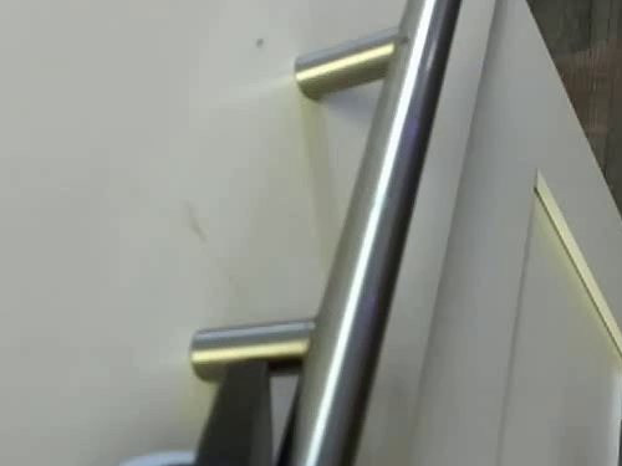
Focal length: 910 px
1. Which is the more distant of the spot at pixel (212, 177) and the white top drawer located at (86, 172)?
It's the spot at pixel (212, 177).
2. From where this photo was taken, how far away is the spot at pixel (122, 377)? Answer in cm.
16.5 cm.
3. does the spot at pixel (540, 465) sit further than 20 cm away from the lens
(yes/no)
yes
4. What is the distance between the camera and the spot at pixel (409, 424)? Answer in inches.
Close to 10.2 in.
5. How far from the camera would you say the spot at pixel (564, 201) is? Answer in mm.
416 mm or so.
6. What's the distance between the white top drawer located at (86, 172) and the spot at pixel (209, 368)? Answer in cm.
Somewhere around 4.4 cm.
